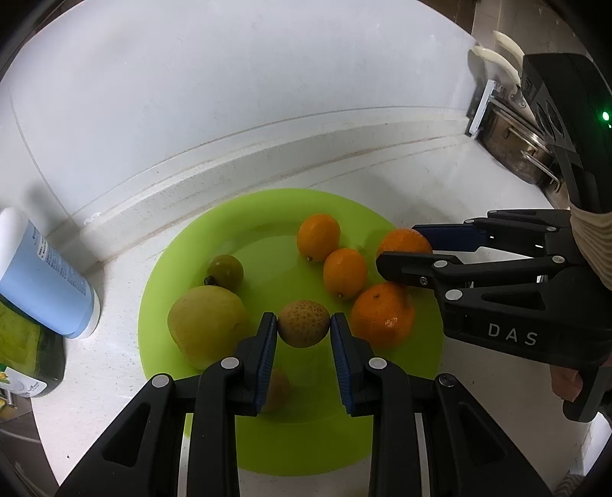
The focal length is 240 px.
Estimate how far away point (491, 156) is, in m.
0.363
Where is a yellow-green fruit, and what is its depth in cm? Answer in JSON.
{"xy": [209, 320], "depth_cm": 11.5}
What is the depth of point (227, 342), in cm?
11.8
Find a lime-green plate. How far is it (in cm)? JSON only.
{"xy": [311, 435], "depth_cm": 11.1}
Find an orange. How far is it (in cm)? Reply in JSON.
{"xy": [383, 313], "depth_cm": 12.8}
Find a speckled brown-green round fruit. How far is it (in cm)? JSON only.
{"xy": [302, 320], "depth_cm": 11.4}
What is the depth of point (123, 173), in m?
0.155
